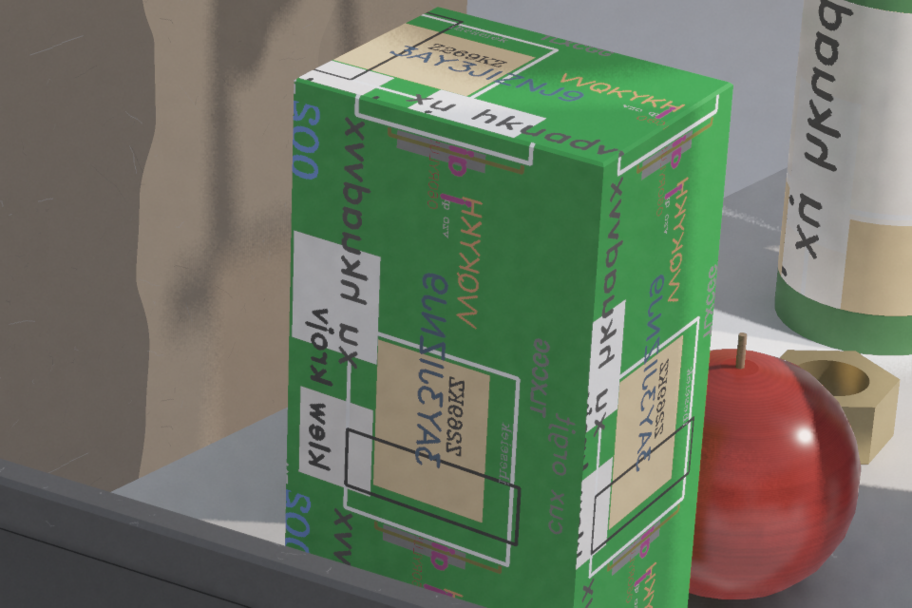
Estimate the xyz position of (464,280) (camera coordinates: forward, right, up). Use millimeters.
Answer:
(734, 2, 6)

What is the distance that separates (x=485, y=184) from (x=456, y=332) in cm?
4.2

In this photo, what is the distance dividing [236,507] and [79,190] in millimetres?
410

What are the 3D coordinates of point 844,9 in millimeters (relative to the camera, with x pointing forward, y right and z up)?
(956, 124, 94)

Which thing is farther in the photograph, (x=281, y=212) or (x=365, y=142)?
(x=281, y=212)

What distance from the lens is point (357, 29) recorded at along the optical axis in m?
1.38

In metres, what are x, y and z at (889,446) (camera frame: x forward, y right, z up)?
(0.942, 0.137, -0.045)

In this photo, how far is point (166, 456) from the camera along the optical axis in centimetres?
137.5

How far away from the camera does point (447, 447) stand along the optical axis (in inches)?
29.74

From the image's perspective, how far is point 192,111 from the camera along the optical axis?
131.3cm

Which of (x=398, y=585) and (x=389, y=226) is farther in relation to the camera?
(x=389, y=226)

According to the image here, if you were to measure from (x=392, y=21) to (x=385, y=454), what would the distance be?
656mm

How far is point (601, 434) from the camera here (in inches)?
29.07

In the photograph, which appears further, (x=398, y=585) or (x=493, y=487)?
(x=493, y=487)

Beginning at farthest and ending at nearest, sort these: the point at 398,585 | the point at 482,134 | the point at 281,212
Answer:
the point at 281,212 > the point at 482,134 > the point at 398,585

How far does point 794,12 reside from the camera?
3523 mm

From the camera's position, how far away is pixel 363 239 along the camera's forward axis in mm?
746

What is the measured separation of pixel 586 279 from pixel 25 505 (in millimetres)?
236

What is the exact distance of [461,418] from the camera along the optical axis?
75.0 cm

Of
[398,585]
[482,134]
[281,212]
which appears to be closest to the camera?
[398,585]

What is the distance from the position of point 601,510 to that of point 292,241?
104mm

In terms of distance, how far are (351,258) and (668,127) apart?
88 mm

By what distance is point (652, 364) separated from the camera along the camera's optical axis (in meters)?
0.75
